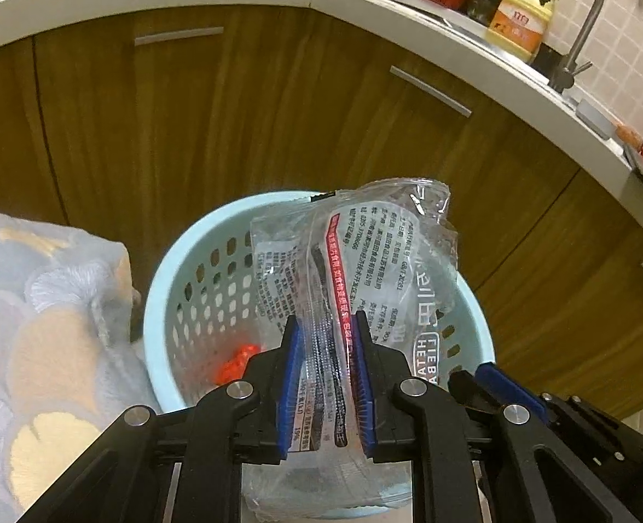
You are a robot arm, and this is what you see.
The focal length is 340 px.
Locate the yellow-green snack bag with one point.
No yellow-green snack bag in view, so I can't say.
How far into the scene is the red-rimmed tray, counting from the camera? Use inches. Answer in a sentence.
I don't see any red-rimmed tray in this image.
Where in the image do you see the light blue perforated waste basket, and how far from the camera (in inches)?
197,274, 10.3 inches
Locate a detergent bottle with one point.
519,22
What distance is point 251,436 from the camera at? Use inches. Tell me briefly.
Approximately 2.6 inches.
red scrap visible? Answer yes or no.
Yes.
